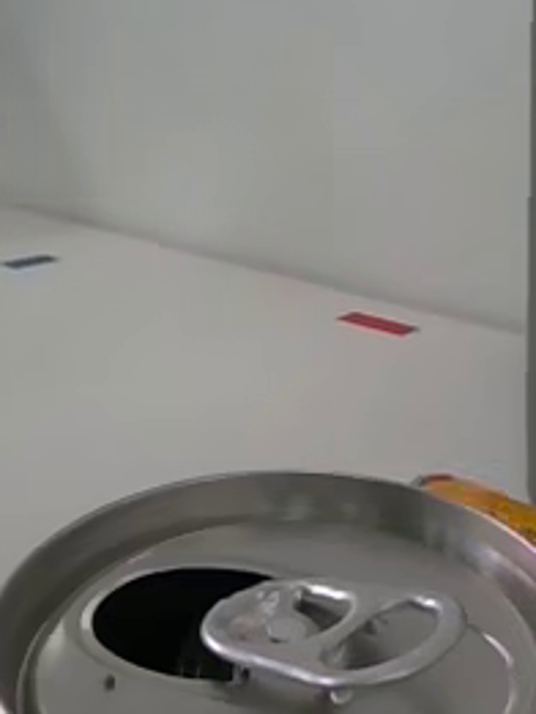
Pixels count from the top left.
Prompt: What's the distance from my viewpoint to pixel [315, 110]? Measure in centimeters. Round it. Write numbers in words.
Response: Sixty-four centimetres.

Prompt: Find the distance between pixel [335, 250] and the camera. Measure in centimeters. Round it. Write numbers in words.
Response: Sixty-six centimetres.

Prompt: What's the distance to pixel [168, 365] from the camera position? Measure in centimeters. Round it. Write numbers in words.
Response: Fifty-one centimetres.

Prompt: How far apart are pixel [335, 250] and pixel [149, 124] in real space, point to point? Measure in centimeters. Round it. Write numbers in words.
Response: Seventeen centimetres.

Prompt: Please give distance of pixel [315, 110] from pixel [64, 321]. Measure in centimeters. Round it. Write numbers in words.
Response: Twenty centimetres.

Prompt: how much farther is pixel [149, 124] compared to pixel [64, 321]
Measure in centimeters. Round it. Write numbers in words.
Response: Sixteen centimetres.

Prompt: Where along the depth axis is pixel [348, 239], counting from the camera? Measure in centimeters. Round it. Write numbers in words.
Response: Sixty-five centimetres.

